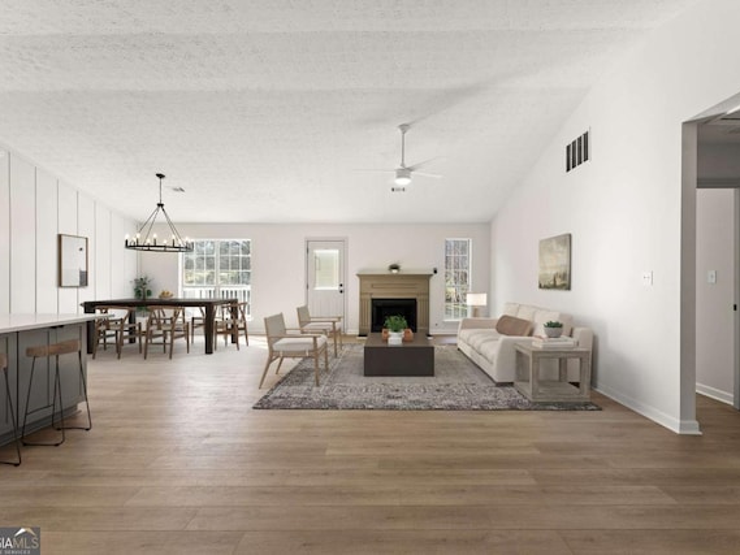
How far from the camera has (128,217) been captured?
9377 mm

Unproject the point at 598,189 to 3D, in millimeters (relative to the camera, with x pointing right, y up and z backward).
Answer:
(2506, 967, -4684)

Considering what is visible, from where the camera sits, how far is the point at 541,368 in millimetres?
4735

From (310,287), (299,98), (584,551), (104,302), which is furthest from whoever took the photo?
(310,287)

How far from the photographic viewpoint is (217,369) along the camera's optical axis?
18.7 ft

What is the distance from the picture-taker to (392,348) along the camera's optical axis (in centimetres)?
529

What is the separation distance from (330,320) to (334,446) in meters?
3.73

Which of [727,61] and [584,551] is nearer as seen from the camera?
[584,551]

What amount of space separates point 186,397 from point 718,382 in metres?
5.37

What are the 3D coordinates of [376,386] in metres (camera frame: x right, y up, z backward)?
(0.07, -1.20, -4.72)

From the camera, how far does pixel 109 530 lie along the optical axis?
2066 millimetres

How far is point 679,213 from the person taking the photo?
340 centimetres

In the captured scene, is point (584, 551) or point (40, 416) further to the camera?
point (40, 416)

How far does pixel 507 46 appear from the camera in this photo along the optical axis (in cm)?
406

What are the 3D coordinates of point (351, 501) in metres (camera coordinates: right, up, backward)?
(-0.10, -1.20, -2.32)

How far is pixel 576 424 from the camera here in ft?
11.6

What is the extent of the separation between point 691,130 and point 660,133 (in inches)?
11.6

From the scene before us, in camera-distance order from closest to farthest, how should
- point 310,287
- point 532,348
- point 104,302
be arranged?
point 532,348
point 104,302
point 310,287

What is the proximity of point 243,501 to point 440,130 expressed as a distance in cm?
495

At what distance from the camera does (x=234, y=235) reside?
9.65 m

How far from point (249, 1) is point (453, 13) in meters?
1.66

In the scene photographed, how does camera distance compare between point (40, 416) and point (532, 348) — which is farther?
point (532, 348)

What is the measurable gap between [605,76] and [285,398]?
475cm
